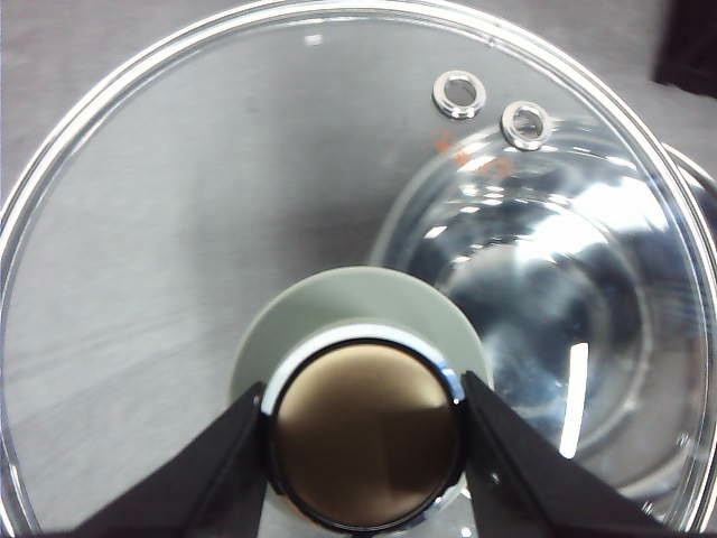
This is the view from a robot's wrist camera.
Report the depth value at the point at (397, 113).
47 cm
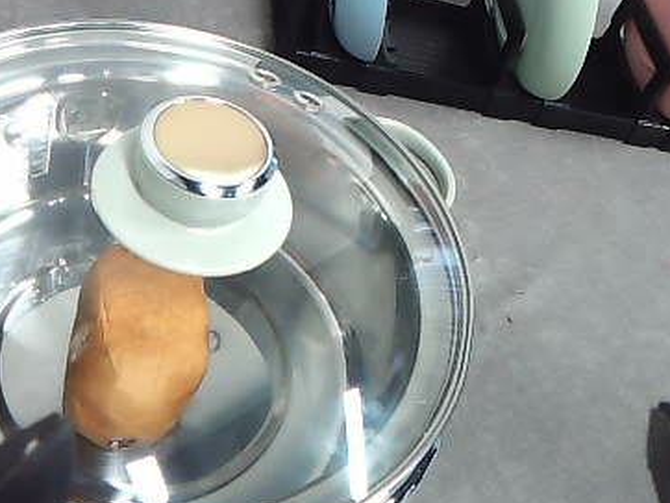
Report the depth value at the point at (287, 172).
41 cm
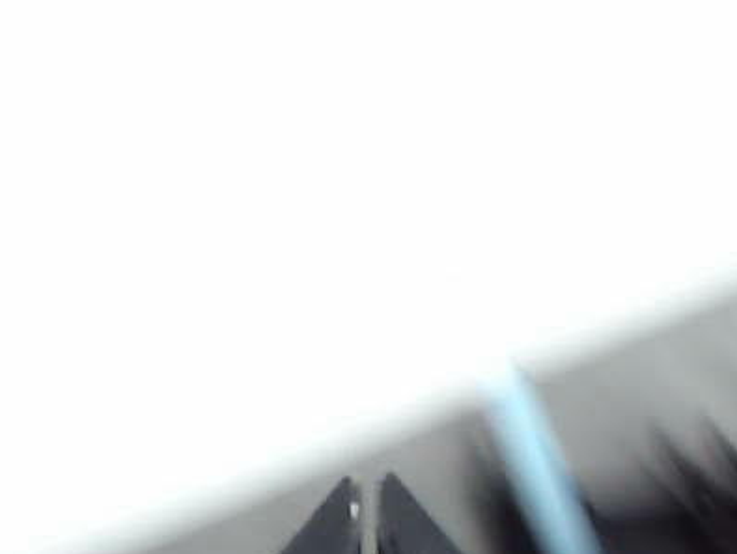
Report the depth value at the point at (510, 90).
87 cm
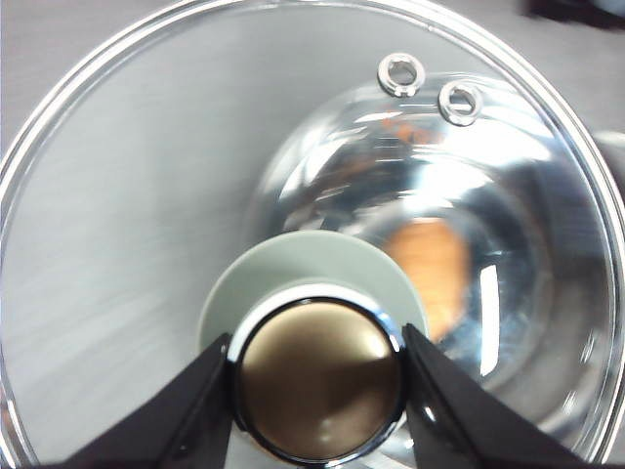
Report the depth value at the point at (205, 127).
42 cm
